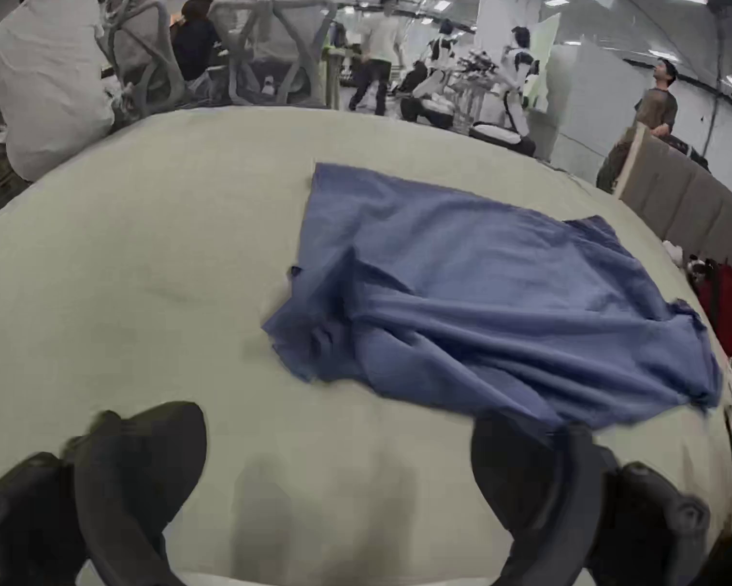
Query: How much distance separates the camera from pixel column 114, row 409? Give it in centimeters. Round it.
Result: 10 cm from the camera.
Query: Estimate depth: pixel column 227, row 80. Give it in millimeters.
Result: Its depth is about 960 mm.
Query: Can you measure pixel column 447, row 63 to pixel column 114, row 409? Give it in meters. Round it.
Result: ~3.87 m
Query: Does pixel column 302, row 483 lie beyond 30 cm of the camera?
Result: no
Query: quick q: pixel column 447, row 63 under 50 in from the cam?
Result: no
